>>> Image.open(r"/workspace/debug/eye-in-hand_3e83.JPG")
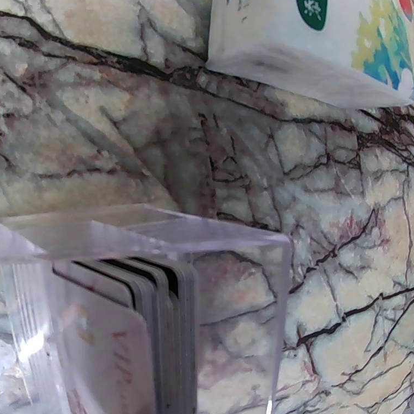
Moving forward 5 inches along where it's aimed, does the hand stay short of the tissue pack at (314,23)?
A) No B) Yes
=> A)
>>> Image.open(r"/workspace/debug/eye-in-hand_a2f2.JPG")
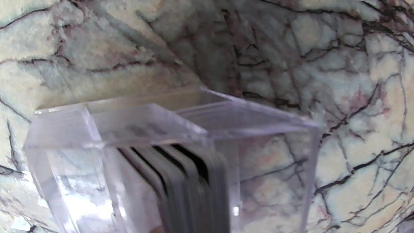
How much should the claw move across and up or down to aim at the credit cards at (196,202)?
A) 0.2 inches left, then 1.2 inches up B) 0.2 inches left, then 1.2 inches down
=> A)
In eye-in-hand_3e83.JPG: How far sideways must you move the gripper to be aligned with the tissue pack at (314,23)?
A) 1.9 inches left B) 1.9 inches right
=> B)
